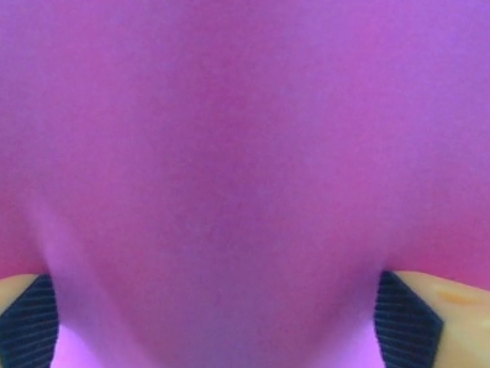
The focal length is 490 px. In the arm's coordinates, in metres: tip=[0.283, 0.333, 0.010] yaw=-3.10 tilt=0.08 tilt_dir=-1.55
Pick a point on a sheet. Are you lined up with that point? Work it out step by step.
Sheet: pixel (214, 63)
Going straight down, the gripper lands at: (215, 295)
Gap right in the image: about 0.000 m
Gap up in the image: about 0.047 m
Image right, in the arm's axes = (cos(yaw), sin(yaw)) = (cos(-3.10), sin(-3.10)) = (-0.999, -0.042)
Image up, in the arm's axes = (-sin(yaw), cos(yaw)) = (0.042, -0.999)
Move = gap right * image right + gap up * image up = 0.000 * (-0.999, -0.042) + 0.047 * (0.042, -0.999) = (0.002, -0.047) m
Goal = tip + move = (0.283, 0.333) + (0.002, -0.047) = (0.285, 0.286) m
Length of the move = sqrt(0.002^2 + (-0.047)^2) = 0.047 m
Lined up (within 0.02 m)? 0.047 >= 0.02, so no
